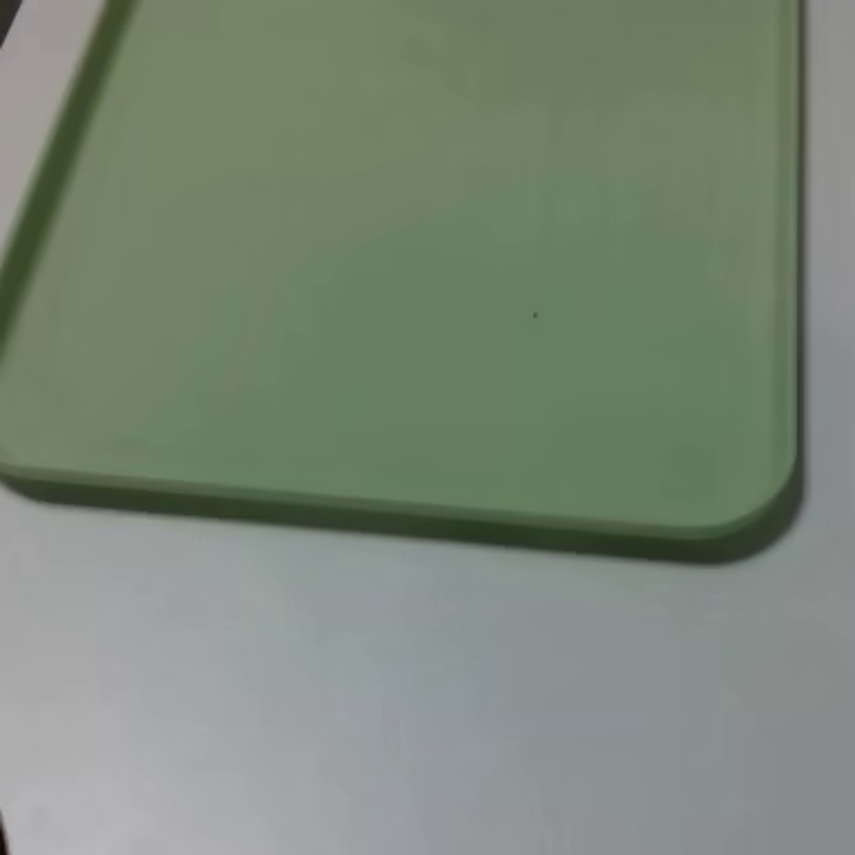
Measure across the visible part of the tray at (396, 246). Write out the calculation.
Physical size ≈ 26.8 cm
Opposite edges: (2, 274), (801, 280)
Size in the image = sqrt((801 - 2)^2 + (280 - 274)^2) = 799 px
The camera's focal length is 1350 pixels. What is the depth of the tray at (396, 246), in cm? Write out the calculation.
Depth = focal length * physical size / size in the image = 1350 * 26.8 / 799 = 45.3 cm
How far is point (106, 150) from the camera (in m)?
0.49
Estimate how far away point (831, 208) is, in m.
0.48
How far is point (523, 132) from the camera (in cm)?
49.9
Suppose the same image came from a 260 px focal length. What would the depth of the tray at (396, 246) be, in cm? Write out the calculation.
Depth = focal length * physical size / size in the image = 260 * 26.8 / 799 = 8.7 cm
